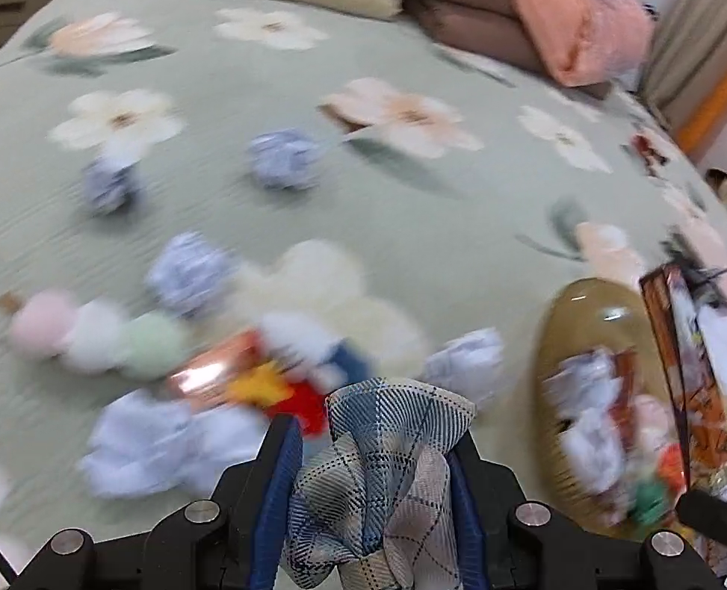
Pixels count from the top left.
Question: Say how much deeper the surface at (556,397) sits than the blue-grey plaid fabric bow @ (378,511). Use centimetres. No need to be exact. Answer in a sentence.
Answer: Seen from the camera, the surface at (556,397) lies further off than the blue-grey plaid fabric bow @ (378,511) by about 22 cm.

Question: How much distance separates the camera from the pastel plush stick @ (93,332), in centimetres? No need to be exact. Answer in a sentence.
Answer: The scene depth at the pastel plush stick @ (93,332) is 24 cm.

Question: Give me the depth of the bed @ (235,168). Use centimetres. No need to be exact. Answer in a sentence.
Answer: Looking through the camera, the bed @ (235,168) is about 41 cm away.

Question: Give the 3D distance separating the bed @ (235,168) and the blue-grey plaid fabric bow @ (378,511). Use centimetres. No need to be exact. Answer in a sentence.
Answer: The distance separating the bed @ (235,168) and the blue-grey plaid fabric bow @ (378,511) is roughly 38 cm.

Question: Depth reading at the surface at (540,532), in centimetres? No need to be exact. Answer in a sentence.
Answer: The range from the camera to the surface at (540,532) is 7 cm.

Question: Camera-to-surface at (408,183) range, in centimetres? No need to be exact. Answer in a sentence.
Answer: From the lens, the surface at (408,183) is about 48 cm away.

